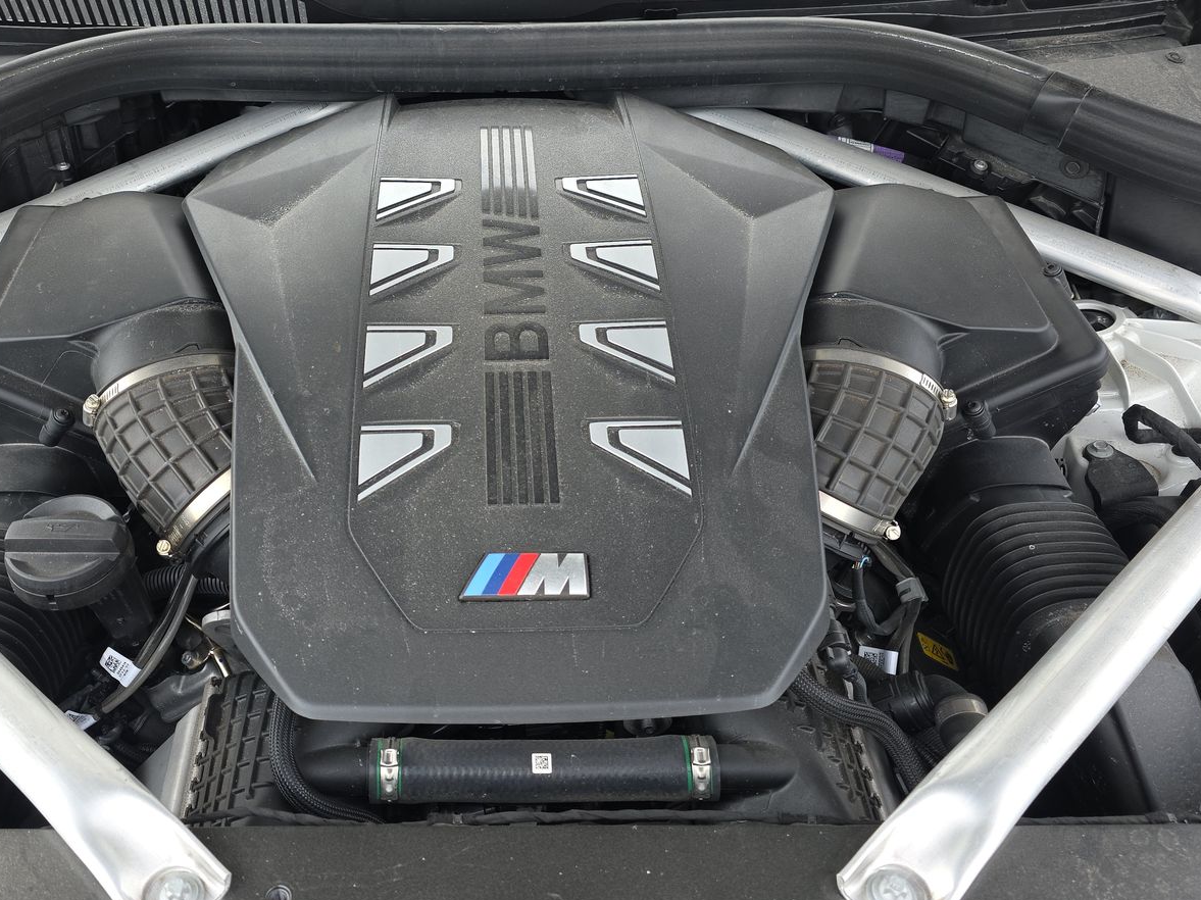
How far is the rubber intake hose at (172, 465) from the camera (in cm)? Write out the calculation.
Endpoints: (175, 357), (175, 552)
True span ~ 13.7 cm
Span in the image = 552 - 357 = 195 px
Focal length ~ 1080 px
Distance from the camera = focal length * true span / span in the image = 1080 * 13.7 / 195 = 75.9 cm
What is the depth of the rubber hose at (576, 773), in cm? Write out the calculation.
Endpoints: (303, 773), (795, 767)
True span ~ 29.1 cm
Span in the image = sqrt((795 - 303)**2 + (773 - 767)**2) = 492 px
Distance from the camera = focal length * true span / span in the image = 1080 * 29.1 / 492 = 63.9 cm
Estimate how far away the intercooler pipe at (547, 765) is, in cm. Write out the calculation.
Endpoints: (300, 768), (794, 768)
True span ~ 29.2 cm
Span in the image = 794 - 300 = 494 px
Distance from the camera = focal length * true span / span in the image = 1080 * 29.2 / 494 = 63.8 cm
